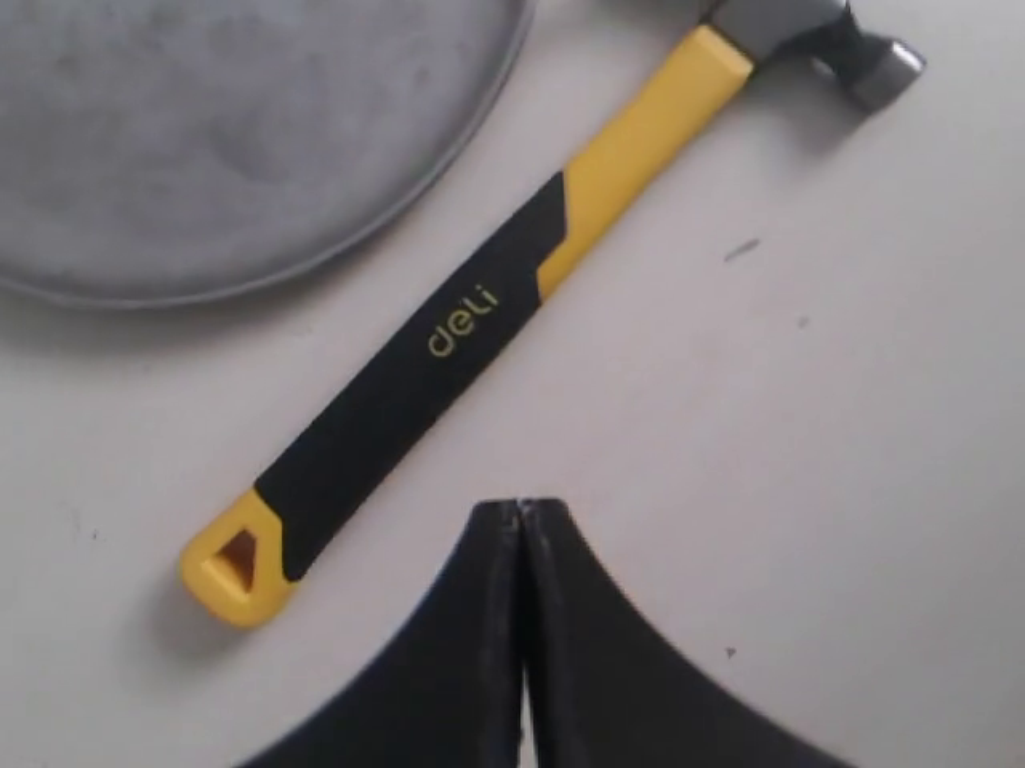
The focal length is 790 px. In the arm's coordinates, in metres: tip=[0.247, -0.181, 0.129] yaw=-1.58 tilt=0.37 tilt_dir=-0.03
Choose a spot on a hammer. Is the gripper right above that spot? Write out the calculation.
Hammer: at (244, 567)
Spot straight below the gripper: (509, 445)
Gap right in the picture ≈ -0.084 m
Gap up in the picture ≈ -0.037 m
Picture right, in the arm's axes = (cos(yaw), sin(yaw)) = (cos(-1.58), sin(-1.58)) = (-0.009, -1.000)
Picture up, in the arm's axes = (-sin(yaw), cos(yaw)) = (1.000, -0.009)
Move = gap right · picture right + gap up · picture up = -0.084 · (-0.009, -1.000) + (-0.037) · (1.000, -0.009) = (-0.036, 0.084) m
New position = tip + move = (0.247, -0.181) + (-0.036, 0.084) = (0.211, -0.097) m
Distance to move = √((-0.036)² + 0.084²) = 0.091 m
Lined up (within 0.02 m)? 0.091 ≥ 0.02, so no
